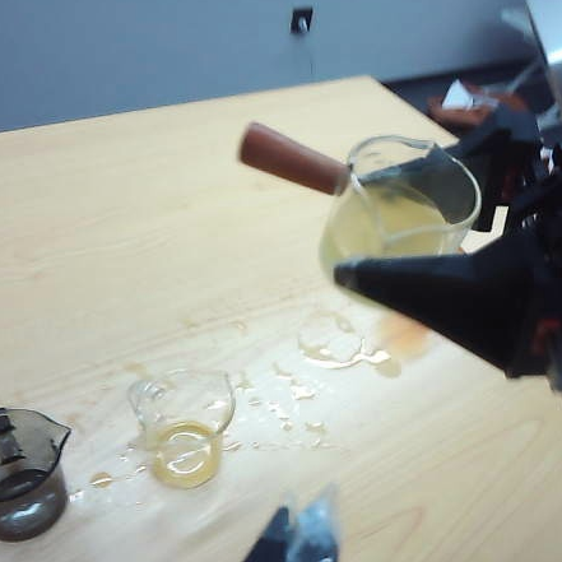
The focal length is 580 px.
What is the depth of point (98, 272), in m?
0.519
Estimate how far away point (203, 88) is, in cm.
212.8
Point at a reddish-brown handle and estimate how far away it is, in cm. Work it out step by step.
Location: (268, 151)
Edges: (242, 139), (346, 181)
Apparent size = sqrt((346 - 242)^2 + (181 - 139)^2) = 112 px
Physical size: about 4.8 cm
Depth = focal length * physical size / apparent size = 580 * 4.8 / 112 = 24.9 cm
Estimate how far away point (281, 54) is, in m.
2.252
